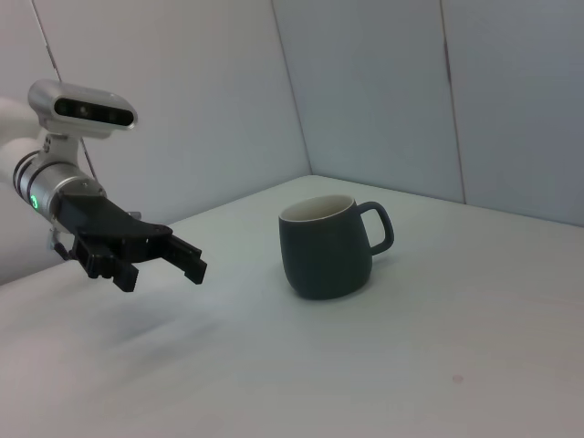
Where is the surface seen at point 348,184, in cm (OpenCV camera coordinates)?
(8.5, -6.1, 94.1)

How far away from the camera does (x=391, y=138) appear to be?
819mm

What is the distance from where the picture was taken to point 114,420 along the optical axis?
447 millimetres

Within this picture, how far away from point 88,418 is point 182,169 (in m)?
0.57

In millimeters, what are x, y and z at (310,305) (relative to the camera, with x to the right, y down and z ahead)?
(13, 86, 558)

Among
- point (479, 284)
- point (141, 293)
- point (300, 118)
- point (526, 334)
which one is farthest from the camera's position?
point (300, 118)

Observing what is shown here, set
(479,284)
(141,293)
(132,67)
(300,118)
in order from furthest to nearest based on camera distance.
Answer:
(300,118), (132,67), (141,293), (479,284)

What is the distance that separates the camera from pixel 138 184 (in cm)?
93.8

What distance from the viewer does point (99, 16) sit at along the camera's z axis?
0.86 m

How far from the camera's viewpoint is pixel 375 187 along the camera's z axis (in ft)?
2.93

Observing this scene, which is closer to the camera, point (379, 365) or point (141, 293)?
point (379, 365)

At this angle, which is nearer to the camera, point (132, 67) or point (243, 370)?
point (243, 370)

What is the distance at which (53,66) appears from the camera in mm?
844

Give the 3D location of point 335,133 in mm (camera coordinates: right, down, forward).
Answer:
(64, -150, 954)

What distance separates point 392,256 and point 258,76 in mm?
521

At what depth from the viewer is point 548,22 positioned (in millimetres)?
537

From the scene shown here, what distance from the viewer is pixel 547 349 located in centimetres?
41.1

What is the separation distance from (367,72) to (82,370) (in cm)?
55.2

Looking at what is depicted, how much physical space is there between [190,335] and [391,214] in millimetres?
334

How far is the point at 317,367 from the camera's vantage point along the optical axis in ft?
1.49

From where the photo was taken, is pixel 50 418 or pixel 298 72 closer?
pixel 50 418

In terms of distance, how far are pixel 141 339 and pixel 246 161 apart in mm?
516

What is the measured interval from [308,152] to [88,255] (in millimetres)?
648
